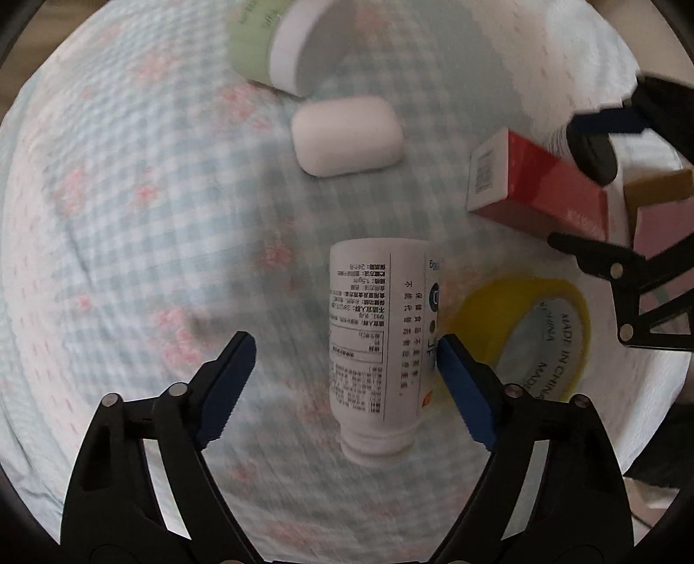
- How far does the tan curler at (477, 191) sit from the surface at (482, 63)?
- I can't see the tan curler here.
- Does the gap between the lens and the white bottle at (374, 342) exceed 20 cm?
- No
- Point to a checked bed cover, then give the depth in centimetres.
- (130, 181), 13.0 cm
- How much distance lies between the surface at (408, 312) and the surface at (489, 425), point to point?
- About 5.1 cm
